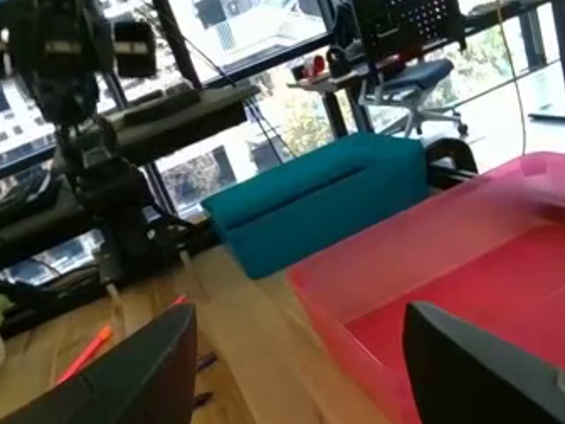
How far are the surface at (315, 106) and the surface at (163, 371) from each other? Answer in a sentence.

The distance of the surface at (315, 106) from the surface at (163, 371) is about 324cm.

Depth estimate for the surface at (431, 384), please. Answer in a sentence.

The surface at (431, 384) lies at roughly 9cm from the camera.

Does the surface at (322, 172) or the surface at (163, 371) sit farther from the camera? Answer in a sentence.

Depth comparison of the surface at (322, 172) and the surface at (163, 371): the farther is the surface at (322, 172).

Which is closer to where the photo was taken from, the surface at (543, 137) or the surface at (401, 325)? Answer in a sentence.

For the surface at (543, 137) versus the surface at (401, 325), closer to the camera is the surface at (401, 325).

Is the surface at (355, 46) nearer to the camera than the surface at (315, 106), or the other way round? Answer in a sentence.

Of the two, the surface at (315, 106) and the surface at (355, 46), the one nearest the camera is the surface at (355, 46).

